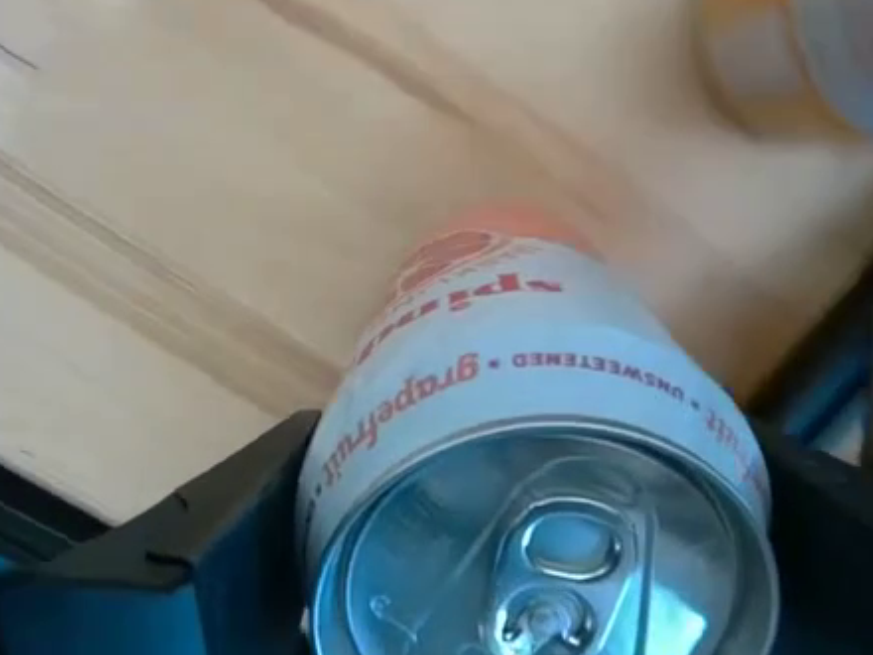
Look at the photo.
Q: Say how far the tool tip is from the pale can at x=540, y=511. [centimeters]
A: 3.1 centimeters away.
